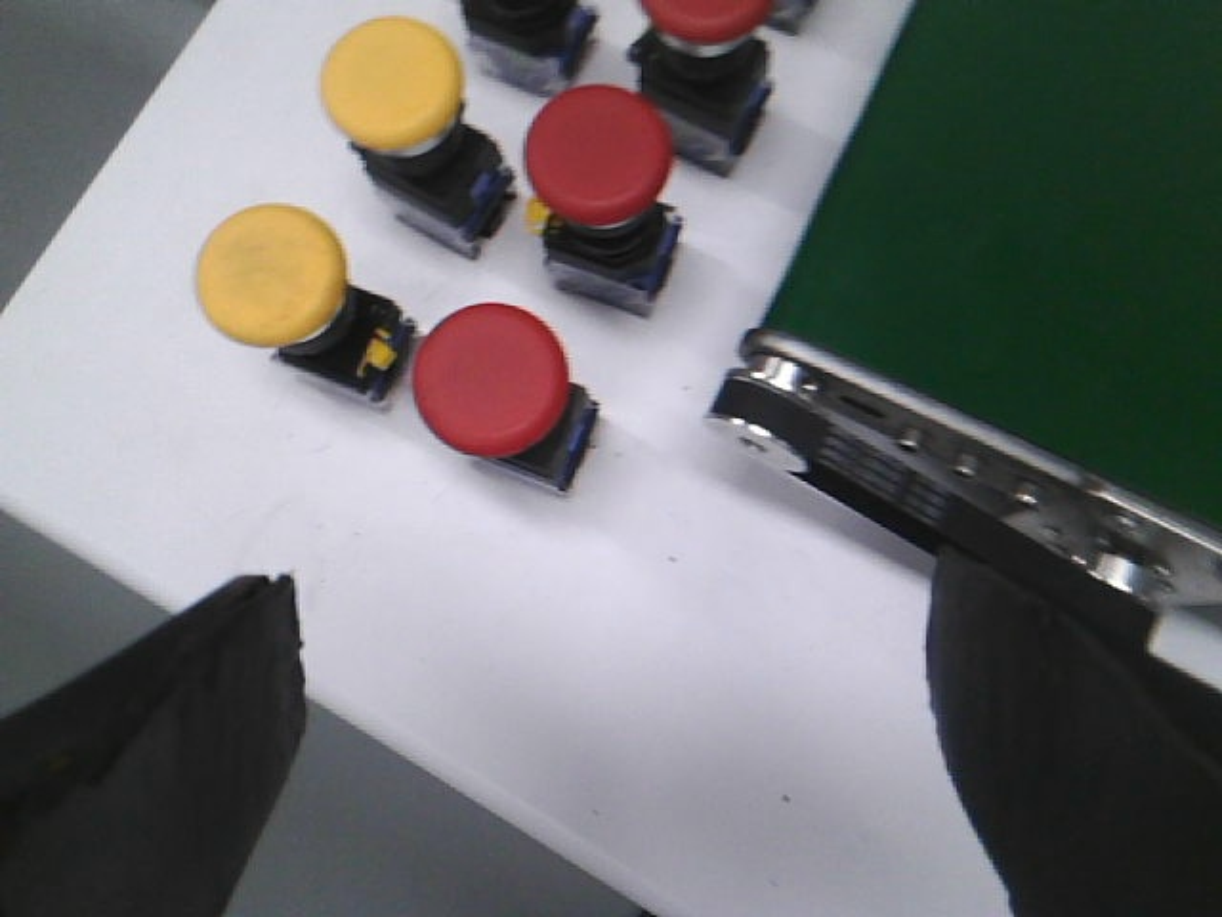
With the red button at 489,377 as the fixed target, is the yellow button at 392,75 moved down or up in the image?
Down
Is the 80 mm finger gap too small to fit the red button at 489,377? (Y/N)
N
